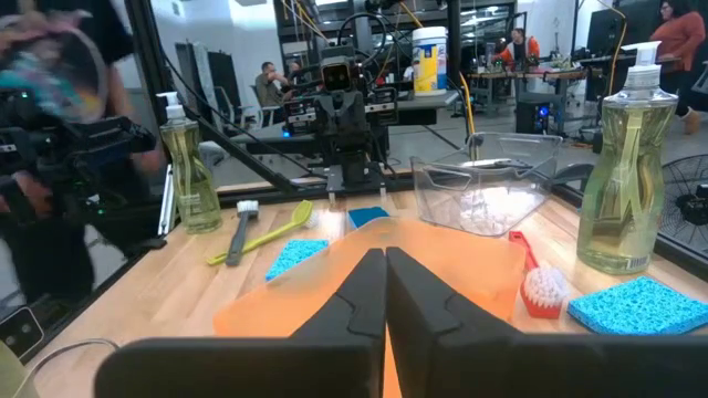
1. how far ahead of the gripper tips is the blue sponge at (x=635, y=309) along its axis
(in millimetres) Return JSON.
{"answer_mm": 178}
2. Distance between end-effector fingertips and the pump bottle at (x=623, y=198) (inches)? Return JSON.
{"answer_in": 15.7}
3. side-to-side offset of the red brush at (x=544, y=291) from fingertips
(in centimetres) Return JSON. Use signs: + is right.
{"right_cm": 17.9}
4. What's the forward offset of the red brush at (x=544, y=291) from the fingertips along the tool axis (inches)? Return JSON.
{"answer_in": 7.8}
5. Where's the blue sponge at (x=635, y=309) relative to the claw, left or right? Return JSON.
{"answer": "right"}
